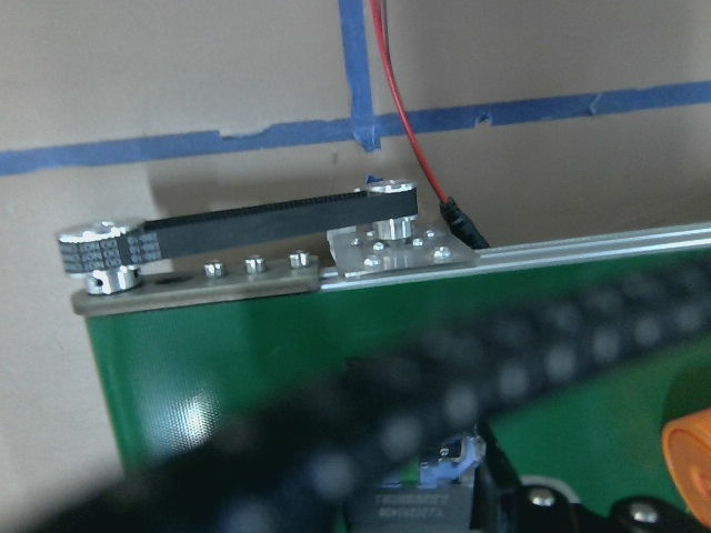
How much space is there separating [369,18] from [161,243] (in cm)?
12.7

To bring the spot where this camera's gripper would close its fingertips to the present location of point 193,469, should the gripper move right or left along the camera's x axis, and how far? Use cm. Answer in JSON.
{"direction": "left", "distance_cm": 5.9}

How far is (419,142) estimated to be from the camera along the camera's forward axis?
23.1 centimetres

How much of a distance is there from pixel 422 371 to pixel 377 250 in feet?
0.199

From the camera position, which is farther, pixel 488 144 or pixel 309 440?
pixel 488 144

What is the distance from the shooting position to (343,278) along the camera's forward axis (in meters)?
0.176

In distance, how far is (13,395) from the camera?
246mm

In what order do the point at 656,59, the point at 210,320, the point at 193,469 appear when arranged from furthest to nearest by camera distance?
1. the point at 656,59
2. the point at 210,320
3. the point at 193,469

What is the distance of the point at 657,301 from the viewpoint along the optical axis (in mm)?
175

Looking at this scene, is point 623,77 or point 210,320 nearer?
point 210,320

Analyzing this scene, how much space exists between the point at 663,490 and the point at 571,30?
187mm

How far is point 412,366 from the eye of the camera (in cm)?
14.7

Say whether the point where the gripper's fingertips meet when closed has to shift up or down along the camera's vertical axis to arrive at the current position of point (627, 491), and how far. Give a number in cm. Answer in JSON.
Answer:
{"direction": "down", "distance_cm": 1.9}

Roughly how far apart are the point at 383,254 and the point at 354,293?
24 mm

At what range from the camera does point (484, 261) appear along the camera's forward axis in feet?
0.597

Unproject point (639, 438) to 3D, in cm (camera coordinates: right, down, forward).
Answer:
(9.9, 6.0, 18.1)

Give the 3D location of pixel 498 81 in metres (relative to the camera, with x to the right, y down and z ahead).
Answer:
(0.061, -0.082, 0.227)

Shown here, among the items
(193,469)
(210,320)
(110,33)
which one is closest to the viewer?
(193,469)

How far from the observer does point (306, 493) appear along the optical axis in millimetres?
117

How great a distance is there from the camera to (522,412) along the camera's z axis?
18.1 centimetres

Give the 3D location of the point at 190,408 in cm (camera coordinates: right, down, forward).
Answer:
(-5.9, 4.9, 18.0)

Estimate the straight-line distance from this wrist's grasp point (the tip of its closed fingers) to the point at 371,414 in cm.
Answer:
3.3

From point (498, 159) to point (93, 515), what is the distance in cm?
20.3

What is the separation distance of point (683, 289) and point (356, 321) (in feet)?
0.369

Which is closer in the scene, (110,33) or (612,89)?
(110,33)

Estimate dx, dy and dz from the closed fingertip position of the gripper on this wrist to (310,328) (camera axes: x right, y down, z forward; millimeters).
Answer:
(-29, -37, 15)

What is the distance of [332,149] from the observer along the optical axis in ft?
0.748
